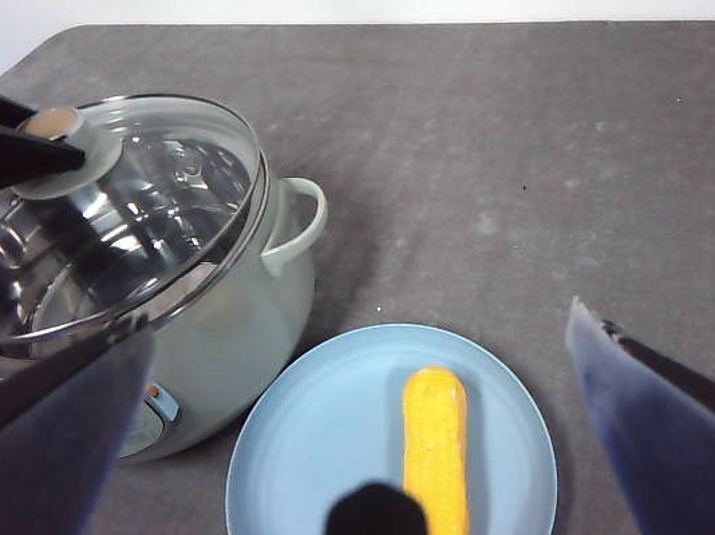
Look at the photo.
After a left-right flip of the picture, where would the lid sit relative to the corn: right or left?
Right.
If the lid and the corn swapped places, which way would the corn have to move across the image, left or right?
Left.
If a level laser beam moves upward across the image from its bottom, which of the corn or the lid does it cross first?
The corn.
If the picture loses rows of pixels from its bottom, does the corn outlast the lid?
No.
